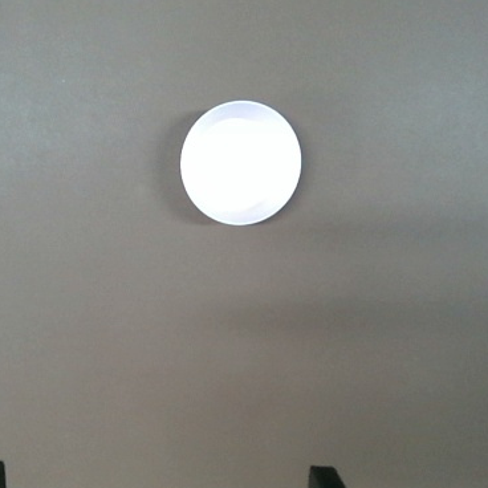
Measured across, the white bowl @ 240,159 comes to 123mm.
